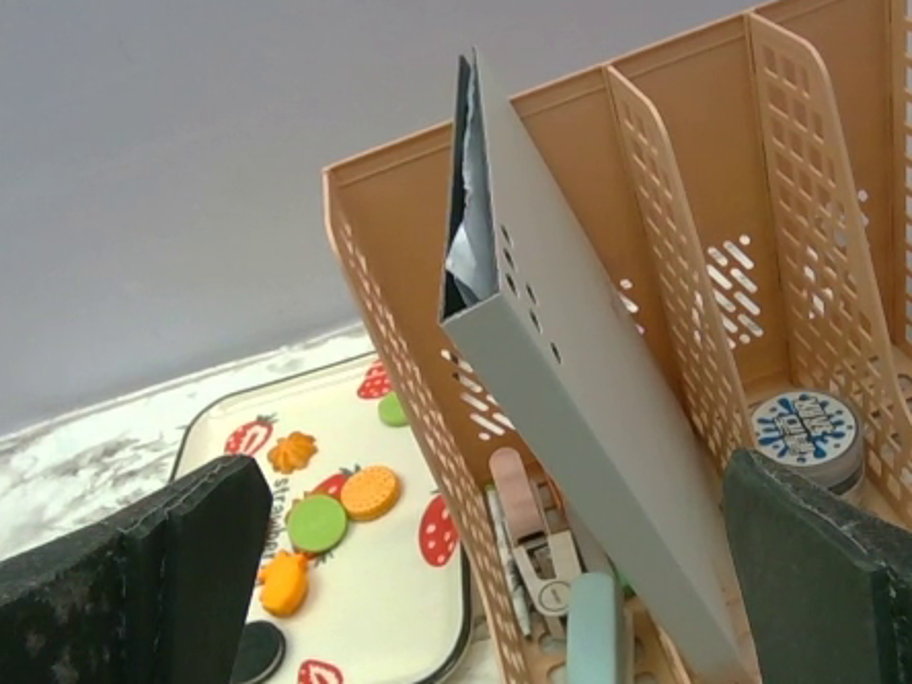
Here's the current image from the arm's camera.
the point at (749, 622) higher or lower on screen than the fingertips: lower
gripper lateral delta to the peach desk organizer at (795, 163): right: 15.8 centimetres
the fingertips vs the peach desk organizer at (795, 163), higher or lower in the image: lower
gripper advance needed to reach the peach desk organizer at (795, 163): 28.2 centimetres
